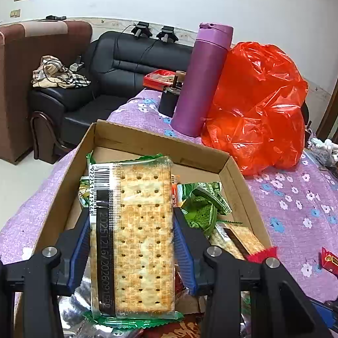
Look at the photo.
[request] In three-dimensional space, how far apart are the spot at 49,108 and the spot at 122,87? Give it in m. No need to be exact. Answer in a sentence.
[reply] The spot at 122,87 lies at a distance from the spot at 49,108 of about 0.56 m.
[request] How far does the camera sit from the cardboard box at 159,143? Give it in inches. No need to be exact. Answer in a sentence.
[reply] In camera coordinates, the cardboard box at 159,143 has a depth of 11 in.
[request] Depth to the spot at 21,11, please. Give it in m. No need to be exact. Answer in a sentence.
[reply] The range from the camera to the spot at 21,11 is 1.19 m.
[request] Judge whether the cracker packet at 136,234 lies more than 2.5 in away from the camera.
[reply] yes
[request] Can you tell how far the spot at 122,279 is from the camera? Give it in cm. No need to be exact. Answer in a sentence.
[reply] Looking through the camera, the spot at 122,279 is about 9 cm away.
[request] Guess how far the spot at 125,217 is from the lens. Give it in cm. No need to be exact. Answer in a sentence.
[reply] The distance from the camera to the spot at 125,217 is 10 cm.
